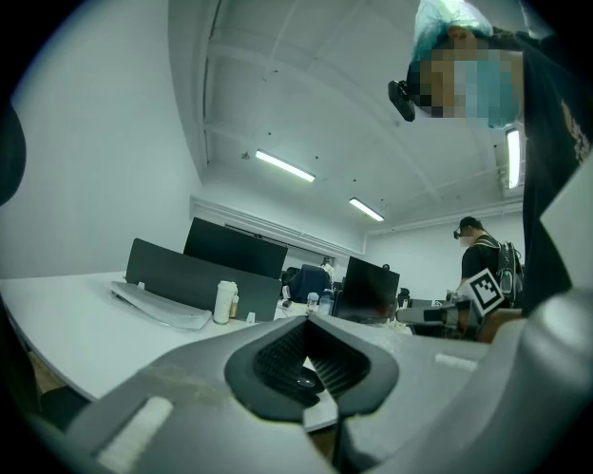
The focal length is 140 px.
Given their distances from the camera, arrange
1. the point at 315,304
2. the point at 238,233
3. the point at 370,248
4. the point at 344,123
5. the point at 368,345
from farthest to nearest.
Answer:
the point at 370,248
the point at 344,123
the point at 315,304
the point at 238,233
the point at 368,345

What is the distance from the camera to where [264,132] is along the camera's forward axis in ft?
7.986

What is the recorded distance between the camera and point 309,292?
4.903 feet

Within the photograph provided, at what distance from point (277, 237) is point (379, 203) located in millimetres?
2880

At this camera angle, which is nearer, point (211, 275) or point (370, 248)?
point (211, 275)

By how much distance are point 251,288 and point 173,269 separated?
0.391m

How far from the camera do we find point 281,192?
3.779 metres

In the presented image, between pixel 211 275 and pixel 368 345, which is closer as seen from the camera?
pixel 368 345

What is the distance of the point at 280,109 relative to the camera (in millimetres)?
1938

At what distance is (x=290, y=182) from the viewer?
3704mm

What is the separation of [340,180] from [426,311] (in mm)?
3484

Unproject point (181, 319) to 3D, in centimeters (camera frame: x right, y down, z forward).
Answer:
(-40.8, 29.0, 38.7)

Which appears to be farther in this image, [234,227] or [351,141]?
[234,227]

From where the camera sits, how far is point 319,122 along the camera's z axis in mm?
2027

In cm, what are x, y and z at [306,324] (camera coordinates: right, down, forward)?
(0.7, 6.4, 9.5)

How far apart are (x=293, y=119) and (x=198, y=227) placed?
2447mm

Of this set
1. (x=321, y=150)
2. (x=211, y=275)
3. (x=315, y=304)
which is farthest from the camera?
(x=321, y=150)

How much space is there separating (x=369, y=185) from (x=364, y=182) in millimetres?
144

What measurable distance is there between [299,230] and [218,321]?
121.12 inches

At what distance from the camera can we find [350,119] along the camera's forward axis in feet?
5.999

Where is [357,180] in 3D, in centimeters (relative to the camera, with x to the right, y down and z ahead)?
(142.1, -131.7, 306.7)

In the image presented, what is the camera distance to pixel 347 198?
3716 mm

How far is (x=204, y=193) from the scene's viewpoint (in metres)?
3.067
